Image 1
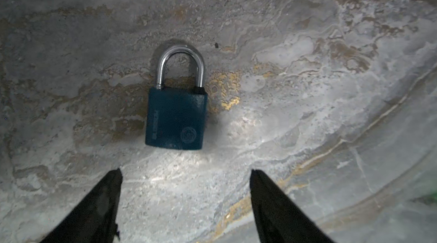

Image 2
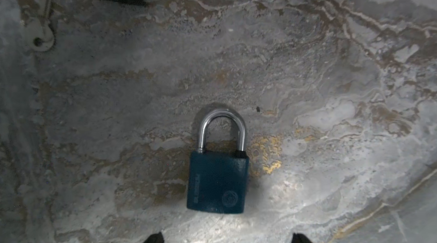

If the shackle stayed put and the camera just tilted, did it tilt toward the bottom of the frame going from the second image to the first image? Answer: yes
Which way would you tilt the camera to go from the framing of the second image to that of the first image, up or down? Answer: down
